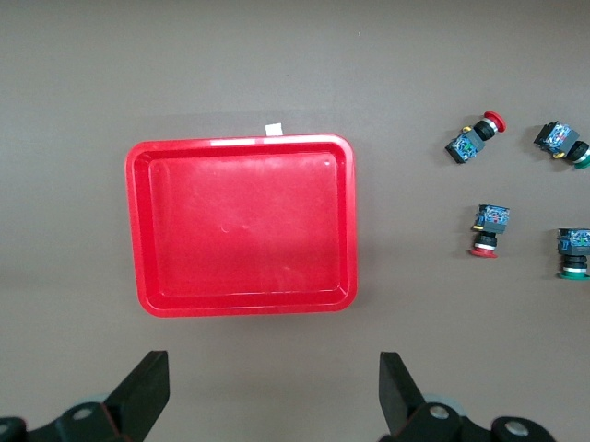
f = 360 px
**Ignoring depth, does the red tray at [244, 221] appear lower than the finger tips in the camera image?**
no

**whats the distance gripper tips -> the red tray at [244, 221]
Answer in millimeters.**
397

